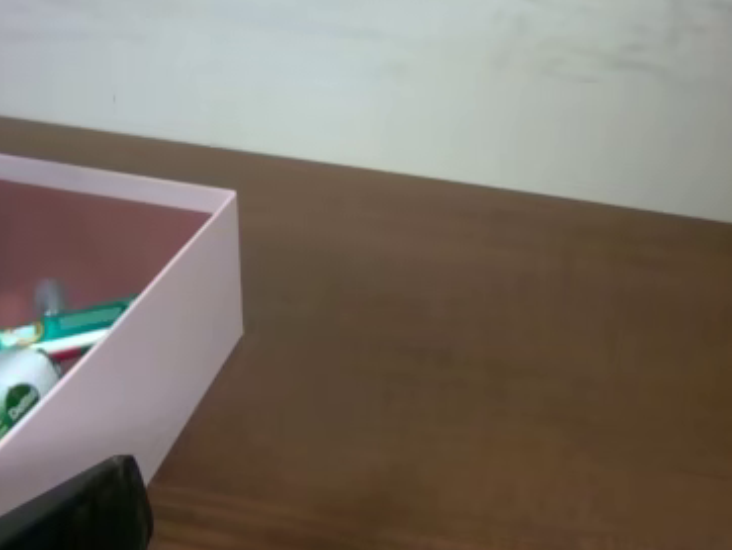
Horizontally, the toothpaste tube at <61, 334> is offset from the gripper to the left.
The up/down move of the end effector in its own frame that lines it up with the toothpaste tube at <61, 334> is 0.106 m down.
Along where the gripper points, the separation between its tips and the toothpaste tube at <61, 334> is 0.212 m.
